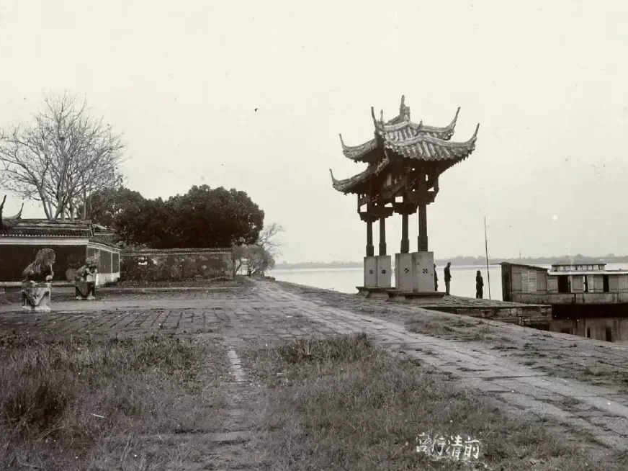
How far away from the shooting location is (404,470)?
9.43 ft

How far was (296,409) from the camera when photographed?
409 cm

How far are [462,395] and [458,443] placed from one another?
3.82ft

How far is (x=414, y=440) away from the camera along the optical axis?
3.32 metres

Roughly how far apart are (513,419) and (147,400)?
2.55 metres

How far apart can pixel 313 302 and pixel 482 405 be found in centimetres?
1347

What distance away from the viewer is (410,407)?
3963mm

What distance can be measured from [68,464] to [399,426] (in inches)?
73.6

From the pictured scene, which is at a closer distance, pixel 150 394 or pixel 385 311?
pixel 150 394

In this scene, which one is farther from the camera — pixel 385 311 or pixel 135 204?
pixel 135 204

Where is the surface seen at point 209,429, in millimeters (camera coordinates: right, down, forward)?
(-673, 1249, 3764)

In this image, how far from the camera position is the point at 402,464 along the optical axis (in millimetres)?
2964

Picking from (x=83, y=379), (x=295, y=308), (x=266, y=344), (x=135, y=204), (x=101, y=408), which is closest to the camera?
(x=101, y=408)

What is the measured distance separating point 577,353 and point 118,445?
523 cm

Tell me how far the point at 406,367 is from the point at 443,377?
432 mm

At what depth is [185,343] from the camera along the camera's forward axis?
24.2 feet

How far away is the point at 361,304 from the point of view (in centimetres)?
1617

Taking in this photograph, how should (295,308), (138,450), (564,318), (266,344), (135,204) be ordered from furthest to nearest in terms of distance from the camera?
(135,204) > (564,318) > (295,308) > (266,344) > (138,450)

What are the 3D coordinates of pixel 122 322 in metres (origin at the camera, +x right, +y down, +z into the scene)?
(-3.52, 1.60, 10.78)

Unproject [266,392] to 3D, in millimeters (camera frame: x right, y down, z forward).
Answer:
(-380, 1251, 4639)

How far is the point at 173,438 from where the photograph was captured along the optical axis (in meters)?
3.60

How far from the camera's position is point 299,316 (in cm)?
1209
